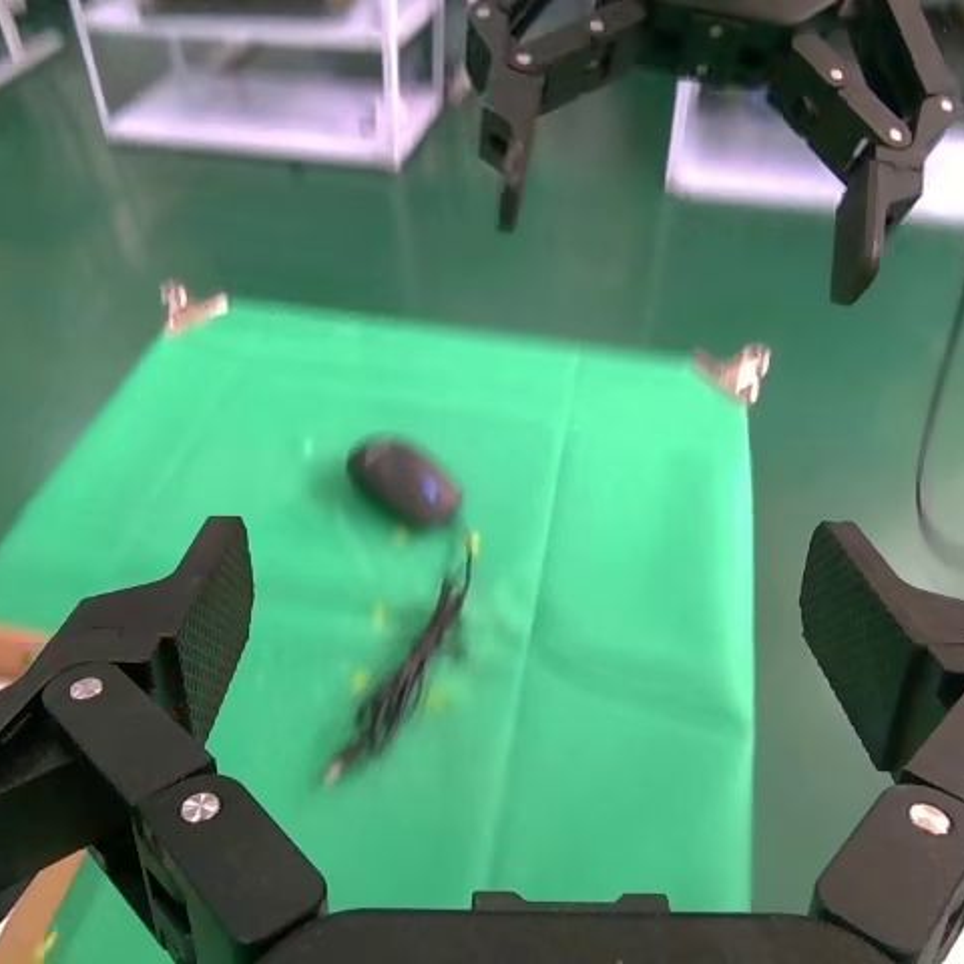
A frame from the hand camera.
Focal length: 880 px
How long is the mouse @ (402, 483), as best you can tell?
~9.0 cm
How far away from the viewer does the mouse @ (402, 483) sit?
~64.5 cm
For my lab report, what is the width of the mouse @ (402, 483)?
~5.2 cm
